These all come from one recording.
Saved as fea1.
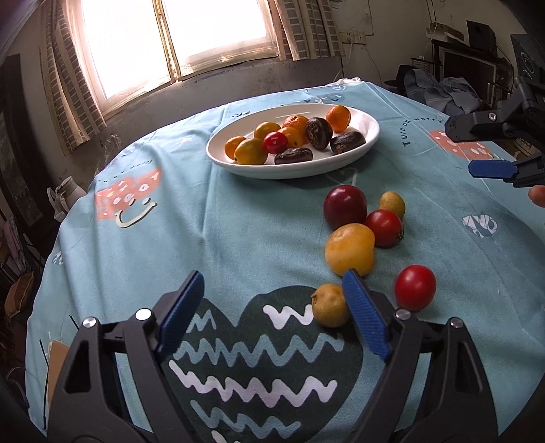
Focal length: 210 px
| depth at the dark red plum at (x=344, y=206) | 156 mm. |
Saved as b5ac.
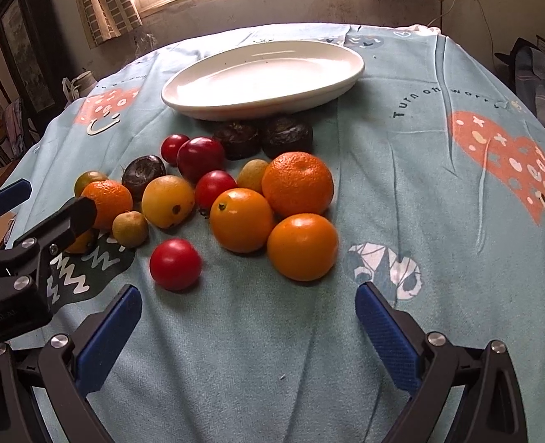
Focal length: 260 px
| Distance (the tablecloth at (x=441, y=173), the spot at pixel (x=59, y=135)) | 533 mm. |
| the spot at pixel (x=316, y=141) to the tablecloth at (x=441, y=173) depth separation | 48 mm. |
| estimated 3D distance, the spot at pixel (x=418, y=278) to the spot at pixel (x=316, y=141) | 141 mm. |
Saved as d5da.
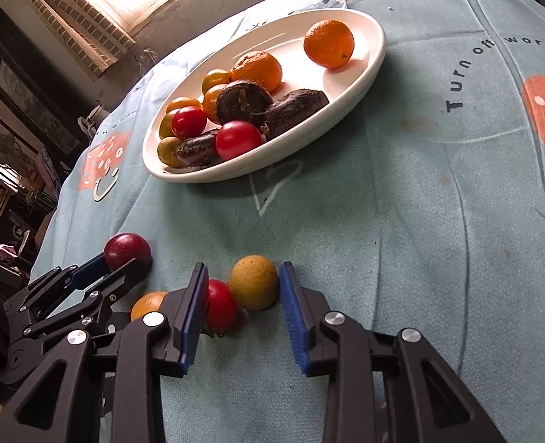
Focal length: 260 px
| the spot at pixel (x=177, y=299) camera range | 90 mm. |
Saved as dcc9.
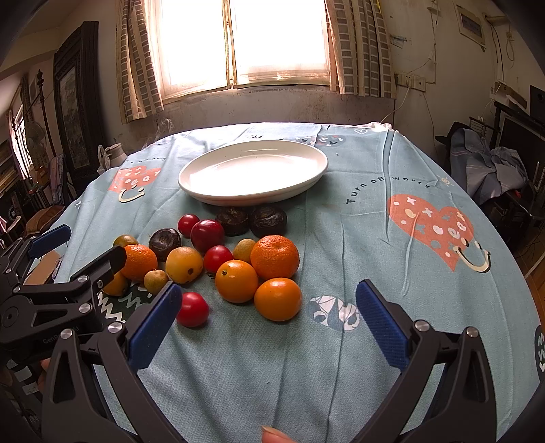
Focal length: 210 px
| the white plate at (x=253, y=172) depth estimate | 369 mm. |
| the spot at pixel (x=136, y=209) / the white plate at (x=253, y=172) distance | 225 mm. |
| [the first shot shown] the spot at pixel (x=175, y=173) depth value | 287 mm. |
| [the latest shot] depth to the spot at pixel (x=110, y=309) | 161 mm. |
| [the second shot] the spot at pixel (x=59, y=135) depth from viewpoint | 316 mm. |
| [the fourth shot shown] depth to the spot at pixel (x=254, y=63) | 901 mm. |
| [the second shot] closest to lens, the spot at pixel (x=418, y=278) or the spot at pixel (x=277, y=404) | The spot at pixel (x=277, y=404). |
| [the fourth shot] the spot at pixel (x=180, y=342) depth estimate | 142 mm. |
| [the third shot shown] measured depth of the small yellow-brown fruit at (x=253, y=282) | 117 mm. |
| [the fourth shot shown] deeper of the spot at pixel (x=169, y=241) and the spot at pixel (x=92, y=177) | The spot at pixel (x=92, y=177). |
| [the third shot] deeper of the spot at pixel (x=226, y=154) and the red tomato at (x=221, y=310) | The spot at pixel (x=226, y=154). |
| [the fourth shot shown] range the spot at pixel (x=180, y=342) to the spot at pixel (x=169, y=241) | 123 mm. |
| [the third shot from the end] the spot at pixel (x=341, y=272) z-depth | 137 mm. |
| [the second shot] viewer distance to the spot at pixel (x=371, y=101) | 239 mm. |
